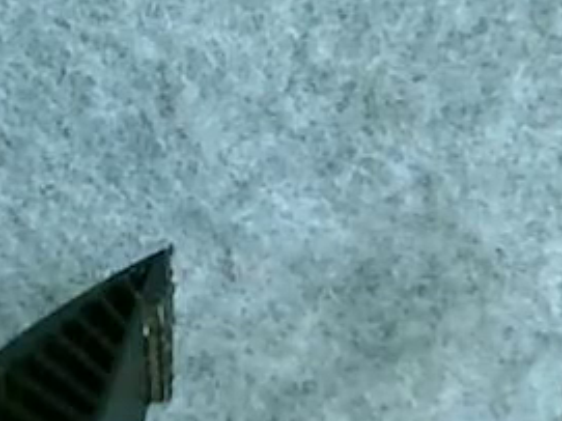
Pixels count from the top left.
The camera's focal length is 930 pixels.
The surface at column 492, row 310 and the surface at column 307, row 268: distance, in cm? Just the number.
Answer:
2.8
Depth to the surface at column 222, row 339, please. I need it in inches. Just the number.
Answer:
5.3
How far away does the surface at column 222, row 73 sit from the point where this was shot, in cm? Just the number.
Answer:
12.3
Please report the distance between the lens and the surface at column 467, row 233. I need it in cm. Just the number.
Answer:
13.4
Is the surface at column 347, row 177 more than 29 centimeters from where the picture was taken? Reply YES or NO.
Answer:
NO.
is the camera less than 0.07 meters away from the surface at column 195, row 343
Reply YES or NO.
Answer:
NO.
